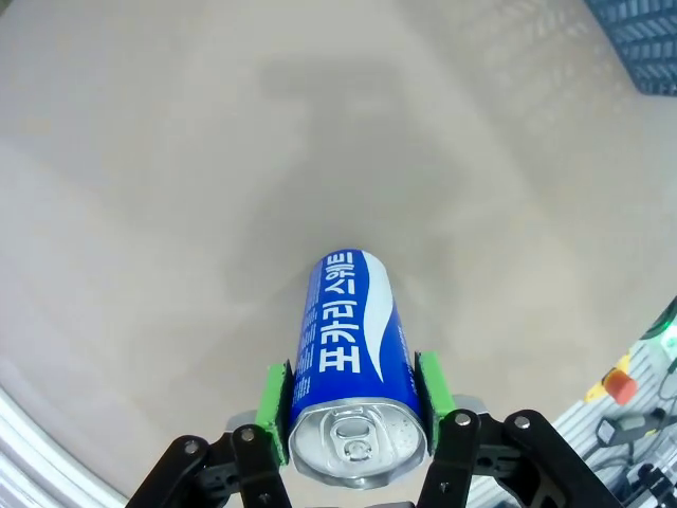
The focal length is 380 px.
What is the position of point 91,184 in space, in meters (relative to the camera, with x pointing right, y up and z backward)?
(-0.162, 0.049, -0.212)

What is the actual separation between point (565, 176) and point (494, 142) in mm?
64

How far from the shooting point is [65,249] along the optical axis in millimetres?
222

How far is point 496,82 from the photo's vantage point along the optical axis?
0.709 feet

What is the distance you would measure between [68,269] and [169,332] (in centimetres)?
8.9

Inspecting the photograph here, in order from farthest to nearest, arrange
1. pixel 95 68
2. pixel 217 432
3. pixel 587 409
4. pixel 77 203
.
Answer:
pixel 587 409, pixel 217 432, pixel 77 203, pixel 95 68

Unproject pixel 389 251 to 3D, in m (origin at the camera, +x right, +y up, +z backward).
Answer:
(0.032, 0.006, -0.242)

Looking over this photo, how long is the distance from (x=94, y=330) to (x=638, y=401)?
77.6 centimetres

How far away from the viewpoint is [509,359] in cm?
27.6

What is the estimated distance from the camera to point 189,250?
23.1cm

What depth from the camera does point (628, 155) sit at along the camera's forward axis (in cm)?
23.6

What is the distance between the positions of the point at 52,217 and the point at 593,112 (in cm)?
39.6

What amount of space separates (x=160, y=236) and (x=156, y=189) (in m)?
0.03

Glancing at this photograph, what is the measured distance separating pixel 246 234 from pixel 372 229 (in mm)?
78

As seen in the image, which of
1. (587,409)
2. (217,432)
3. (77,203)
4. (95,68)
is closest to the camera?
(95,68)

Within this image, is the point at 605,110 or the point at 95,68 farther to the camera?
the point at 605,110

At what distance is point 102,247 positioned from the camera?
22.4 centimetres

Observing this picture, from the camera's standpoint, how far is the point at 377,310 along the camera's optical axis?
0.15m

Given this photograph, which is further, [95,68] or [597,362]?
[597,362]

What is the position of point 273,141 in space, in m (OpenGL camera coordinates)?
(-0.039, 0.070, -0.217)

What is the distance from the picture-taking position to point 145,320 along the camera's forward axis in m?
0.24

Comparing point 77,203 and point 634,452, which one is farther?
point 634,452

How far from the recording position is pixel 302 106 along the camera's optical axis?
0.698 feet
